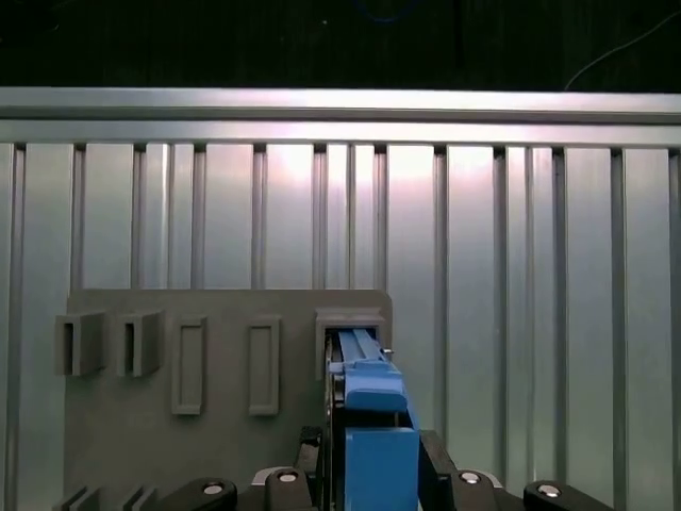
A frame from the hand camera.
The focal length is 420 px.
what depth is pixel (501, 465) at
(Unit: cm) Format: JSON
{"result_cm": 27.6}
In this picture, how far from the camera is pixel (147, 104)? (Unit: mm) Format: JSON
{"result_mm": 272}
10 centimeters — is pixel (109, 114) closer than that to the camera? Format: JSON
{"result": false}
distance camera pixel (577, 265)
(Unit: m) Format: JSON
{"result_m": 0.277}
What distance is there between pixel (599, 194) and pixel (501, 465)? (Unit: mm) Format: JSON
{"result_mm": 191}
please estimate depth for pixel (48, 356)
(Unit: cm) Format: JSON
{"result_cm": 26.9}
